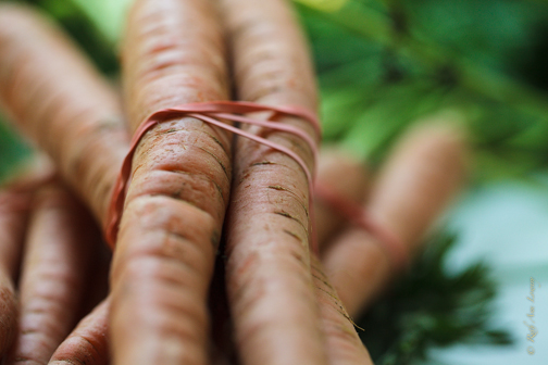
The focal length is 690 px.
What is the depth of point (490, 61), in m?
0.262
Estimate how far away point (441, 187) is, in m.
0.223
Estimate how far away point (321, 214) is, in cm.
19.3
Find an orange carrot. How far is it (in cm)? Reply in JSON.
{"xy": [398, 211], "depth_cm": 20.5}
